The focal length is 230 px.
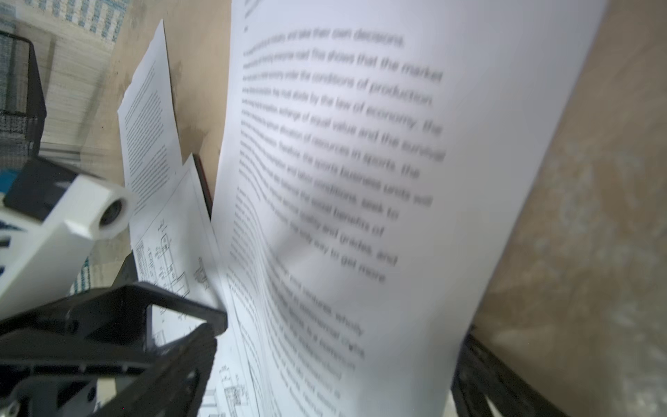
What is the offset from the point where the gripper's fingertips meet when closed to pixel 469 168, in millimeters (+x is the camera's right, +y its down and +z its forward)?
(57, -65, 0)

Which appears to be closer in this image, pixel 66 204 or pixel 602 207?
pixel 602 207

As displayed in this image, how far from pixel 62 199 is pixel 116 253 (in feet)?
1.239

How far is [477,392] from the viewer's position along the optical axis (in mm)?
81

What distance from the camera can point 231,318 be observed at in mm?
201

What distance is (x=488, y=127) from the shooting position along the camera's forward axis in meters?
0.090

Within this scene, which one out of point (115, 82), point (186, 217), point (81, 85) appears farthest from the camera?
point (81, 85)

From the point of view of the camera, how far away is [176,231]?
0.261m

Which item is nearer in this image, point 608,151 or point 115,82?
point 608,151

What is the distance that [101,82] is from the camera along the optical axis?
466 millimetres

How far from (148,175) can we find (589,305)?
406mm

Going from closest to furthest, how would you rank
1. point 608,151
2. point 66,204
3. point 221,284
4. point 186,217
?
point 608,151 → point 66,204 → point 221,284 → point 186,217

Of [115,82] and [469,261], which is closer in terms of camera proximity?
[469,261]

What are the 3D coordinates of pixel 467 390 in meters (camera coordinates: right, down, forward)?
(0.048, 0.060, 0.082)

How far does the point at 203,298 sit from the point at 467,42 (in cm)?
26.5

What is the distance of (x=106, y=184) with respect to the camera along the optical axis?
0.149 meters

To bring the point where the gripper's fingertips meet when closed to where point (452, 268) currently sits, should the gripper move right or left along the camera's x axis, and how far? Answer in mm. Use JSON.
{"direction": "right", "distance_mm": 53}

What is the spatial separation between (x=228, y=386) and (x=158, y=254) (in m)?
0.179

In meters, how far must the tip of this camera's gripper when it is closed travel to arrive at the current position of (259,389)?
0.129

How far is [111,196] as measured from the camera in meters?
0.146

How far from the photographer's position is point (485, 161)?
91 millimetres

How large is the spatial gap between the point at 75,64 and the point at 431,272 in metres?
0.685

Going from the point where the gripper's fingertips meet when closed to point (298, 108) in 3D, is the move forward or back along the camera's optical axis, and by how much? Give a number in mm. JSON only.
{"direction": "forward", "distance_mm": 30}

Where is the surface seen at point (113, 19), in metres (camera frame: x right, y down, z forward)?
(-0.361, -0.292, 0.390)

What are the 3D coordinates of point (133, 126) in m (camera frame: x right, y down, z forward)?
(-0.288, -0.110, 0.344)

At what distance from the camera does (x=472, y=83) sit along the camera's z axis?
9.1cm

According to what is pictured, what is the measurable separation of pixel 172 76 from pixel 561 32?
31.9cm
